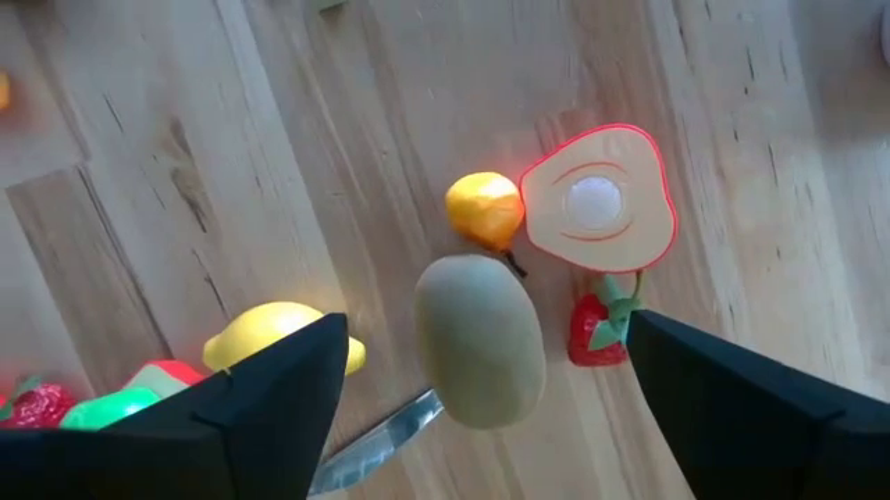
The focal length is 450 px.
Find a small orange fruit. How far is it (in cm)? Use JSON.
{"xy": [483, 206], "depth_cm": 17.6}
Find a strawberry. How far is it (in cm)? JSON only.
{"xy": [595, 334], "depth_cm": 17.8}
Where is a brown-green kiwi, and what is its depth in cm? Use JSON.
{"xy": [481, 346], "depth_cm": 16.1}
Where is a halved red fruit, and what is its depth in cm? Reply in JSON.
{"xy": [602, 202], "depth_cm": 17.2}
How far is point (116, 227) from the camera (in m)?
0.20
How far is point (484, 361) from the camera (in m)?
0.16
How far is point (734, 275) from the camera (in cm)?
20.3
